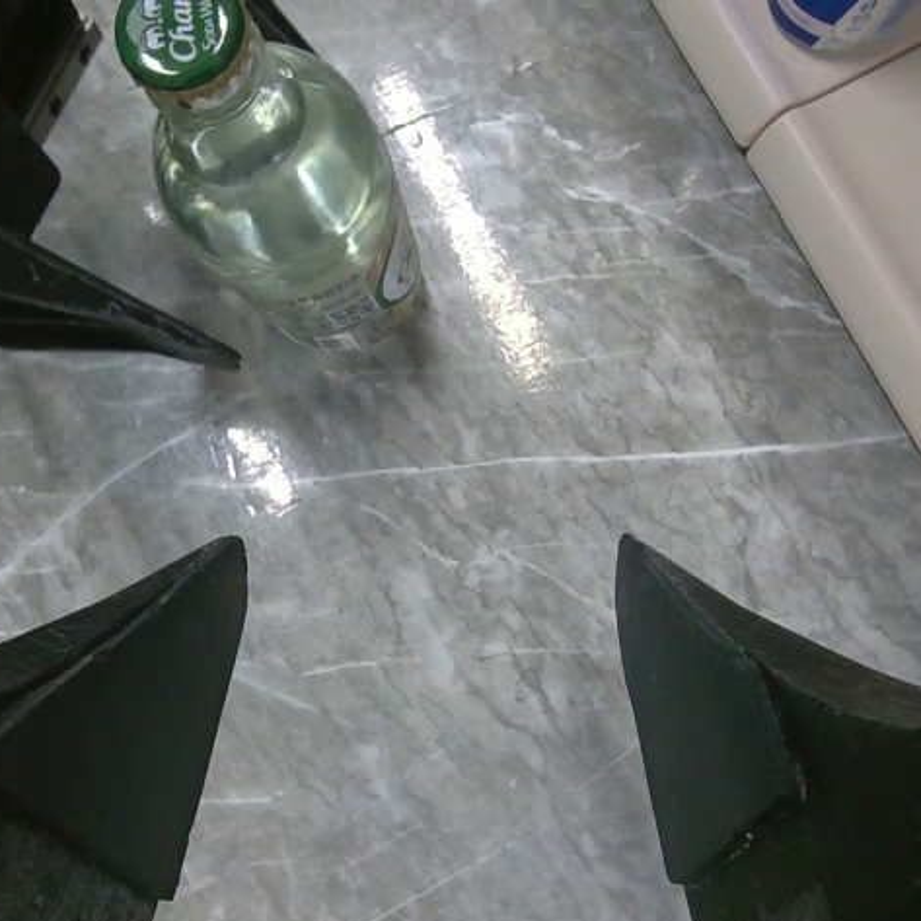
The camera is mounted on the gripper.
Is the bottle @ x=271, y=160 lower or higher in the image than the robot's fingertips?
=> Higher
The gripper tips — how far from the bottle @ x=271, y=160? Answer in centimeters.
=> 10.4 centimetres
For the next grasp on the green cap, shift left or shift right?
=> Left
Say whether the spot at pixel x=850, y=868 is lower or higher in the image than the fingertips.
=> Lower
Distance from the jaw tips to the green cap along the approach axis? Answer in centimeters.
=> 8.0 centimetres
